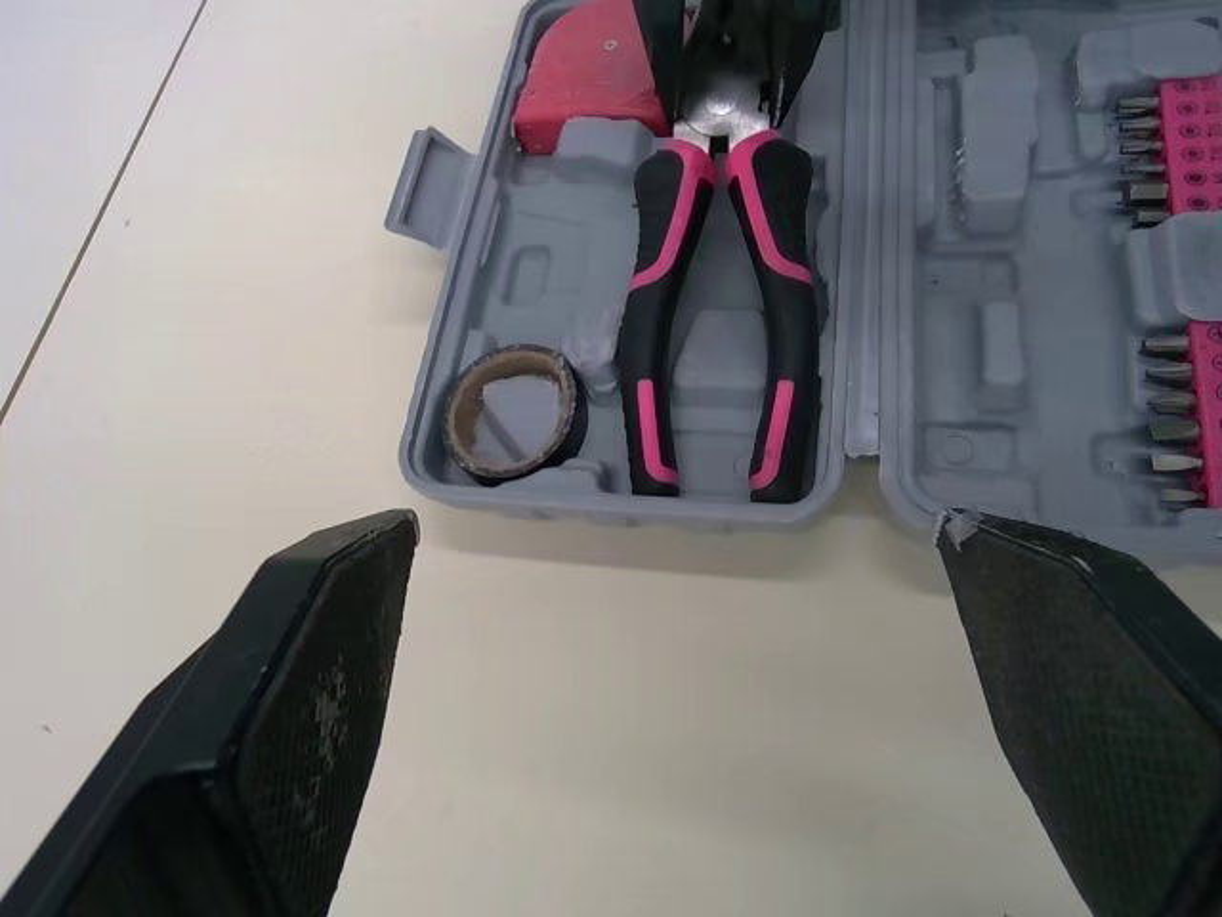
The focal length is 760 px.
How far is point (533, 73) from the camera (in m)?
0.258
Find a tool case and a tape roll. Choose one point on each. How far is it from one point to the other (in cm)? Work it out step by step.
Tool case: at (995, 295), depth ≈ 19.9 cm
Tape roll: at (516, 362), depth ≈ 22.2 cm
Gap in the image plane ≈ 13.1 cm
Depth gap = 22.2 - 19.9 = 2.3 cm
Distance = √(gap in the image plane² + depth gap²) = √(13.1² + 2.3²) = 13.3 cm
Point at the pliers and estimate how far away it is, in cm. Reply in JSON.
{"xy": [732, 100], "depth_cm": 21.2}
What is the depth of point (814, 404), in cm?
19.3
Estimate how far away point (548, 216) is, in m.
0.248
